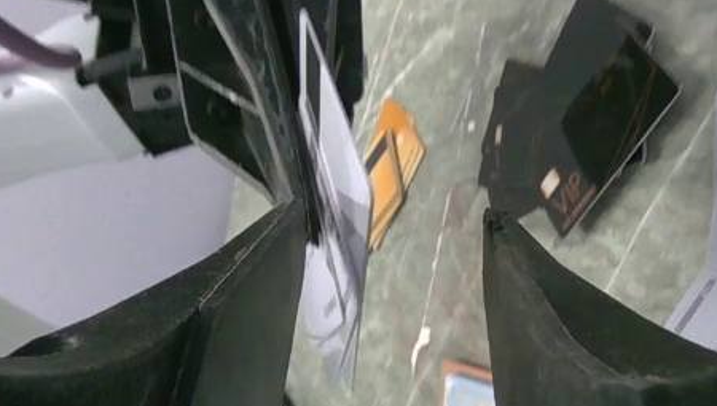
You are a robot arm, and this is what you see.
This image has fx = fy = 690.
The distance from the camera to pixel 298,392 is 0.588 metres.
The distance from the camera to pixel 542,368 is 0.074 metres.
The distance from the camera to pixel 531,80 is 0.337 metres.
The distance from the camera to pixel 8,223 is 0.823 metres.
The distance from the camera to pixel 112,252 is 0.875 metres.
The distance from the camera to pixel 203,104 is 0.218 metres.
